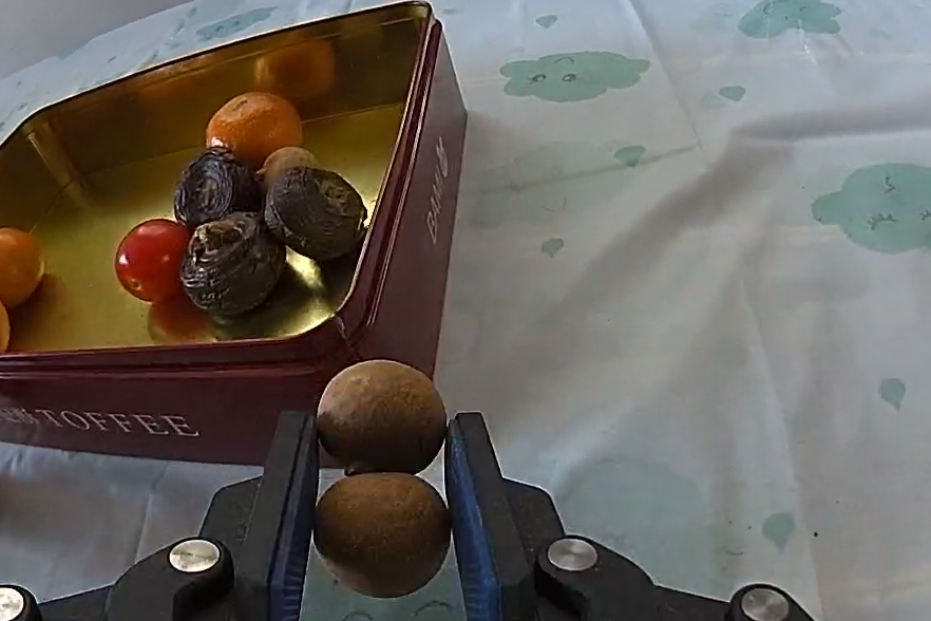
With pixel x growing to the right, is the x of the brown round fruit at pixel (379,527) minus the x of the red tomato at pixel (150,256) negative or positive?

Positive

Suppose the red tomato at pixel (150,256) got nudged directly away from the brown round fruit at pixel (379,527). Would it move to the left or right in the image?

Left

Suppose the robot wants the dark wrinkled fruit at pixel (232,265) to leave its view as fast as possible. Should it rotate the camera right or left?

Right

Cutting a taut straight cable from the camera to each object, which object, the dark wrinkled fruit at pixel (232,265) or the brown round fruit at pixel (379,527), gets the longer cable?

The dark wrinkled fruit

